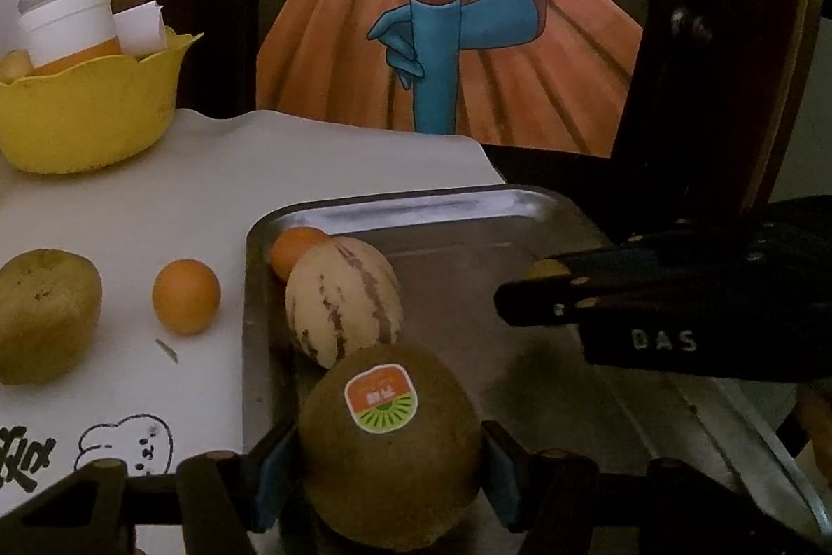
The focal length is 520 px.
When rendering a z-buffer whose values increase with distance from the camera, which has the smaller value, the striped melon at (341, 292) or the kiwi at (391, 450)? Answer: the kiwi
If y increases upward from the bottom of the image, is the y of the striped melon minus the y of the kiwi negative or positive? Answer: positive
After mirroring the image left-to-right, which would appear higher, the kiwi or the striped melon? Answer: the striped melon
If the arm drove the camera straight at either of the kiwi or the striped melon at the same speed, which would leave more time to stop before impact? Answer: the striped melon
